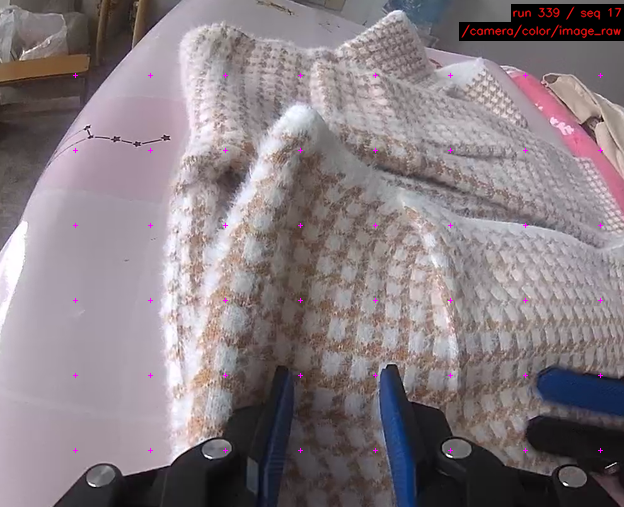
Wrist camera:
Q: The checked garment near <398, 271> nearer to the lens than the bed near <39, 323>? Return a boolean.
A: false
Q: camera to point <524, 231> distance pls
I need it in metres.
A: roughly 0.221m
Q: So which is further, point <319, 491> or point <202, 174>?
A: point <202, 174>
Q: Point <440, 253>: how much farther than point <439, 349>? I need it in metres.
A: roughly 0.031m
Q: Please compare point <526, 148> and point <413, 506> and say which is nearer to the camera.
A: point <413, 506>
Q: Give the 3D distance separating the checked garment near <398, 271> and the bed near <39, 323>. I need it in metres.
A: roughly 0.155m
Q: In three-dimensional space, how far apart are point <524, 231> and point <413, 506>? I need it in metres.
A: roughly 0.207m
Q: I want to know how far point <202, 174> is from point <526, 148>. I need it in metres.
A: roughly 0.324m
